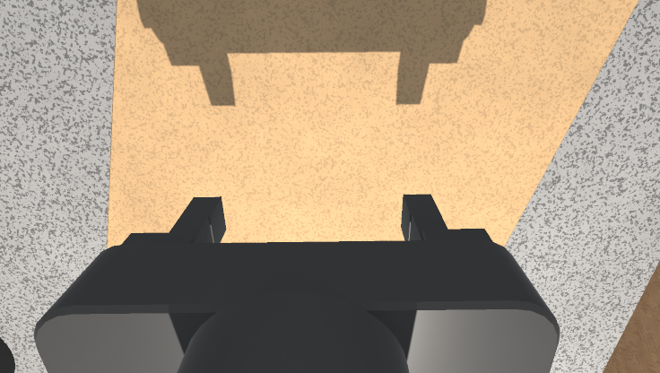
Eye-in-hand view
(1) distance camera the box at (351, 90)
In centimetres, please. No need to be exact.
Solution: 20 centimetres
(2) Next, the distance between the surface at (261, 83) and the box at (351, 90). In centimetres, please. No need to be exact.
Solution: 5 centimetres
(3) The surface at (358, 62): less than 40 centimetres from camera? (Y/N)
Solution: Y
